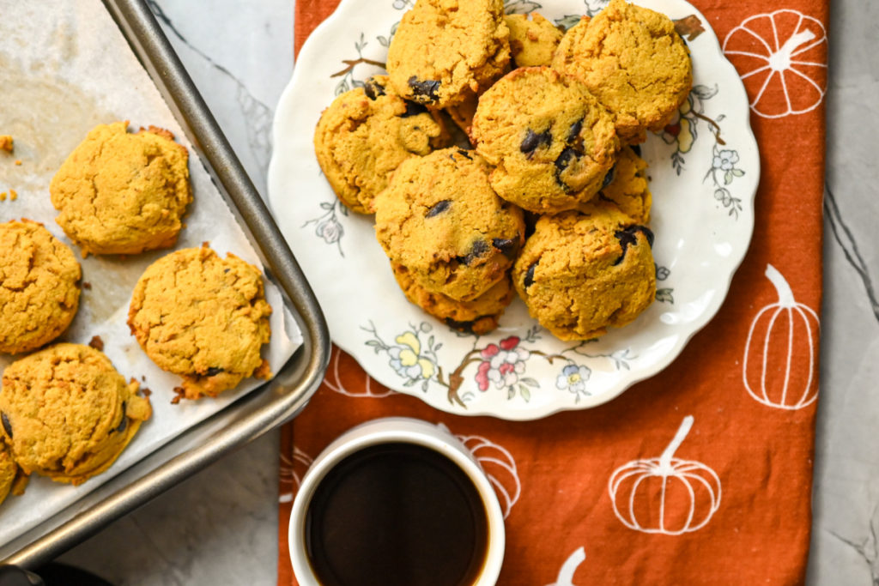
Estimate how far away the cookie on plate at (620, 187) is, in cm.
68.2
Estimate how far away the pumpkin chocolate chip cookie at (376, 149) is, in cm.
68.1
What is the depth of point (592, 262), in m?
0.670
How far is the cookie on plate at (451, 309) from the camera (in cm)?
68.9
